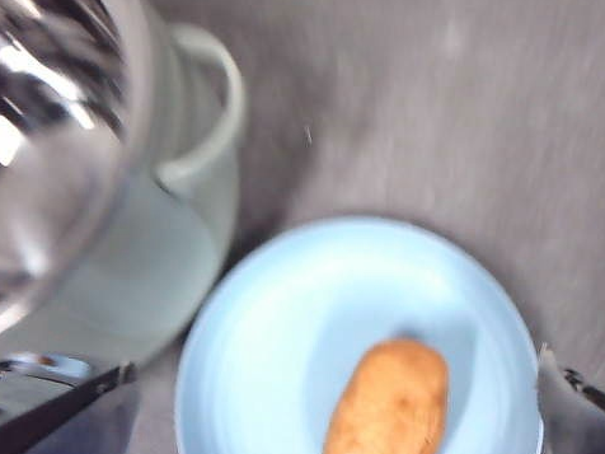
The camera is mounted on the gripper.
lateral/vertical alignment correction for the potato
2.2 centimetres right, 9.6 centimetres down
In this wrist-cam shot, is the plate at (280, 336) right of the fingers?
No
Project the fingertip-to-lid at (37, 50) vector onto the approach axis: how long is it?
24.7 centimetres
The lid at (37, 50): does the gripper go up or down in its camera picture to point straight at it?
Up
